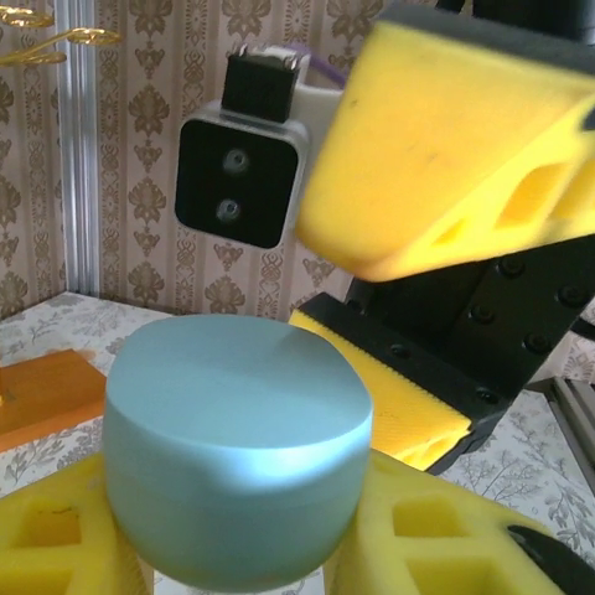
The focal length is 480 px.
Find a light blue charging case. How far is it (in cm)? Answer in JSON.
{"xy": [238, 415], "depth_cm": 6.1}
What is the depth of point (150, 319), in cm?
72.0
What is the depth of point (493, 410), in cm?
13.1
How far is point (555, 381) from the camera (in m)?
0.622
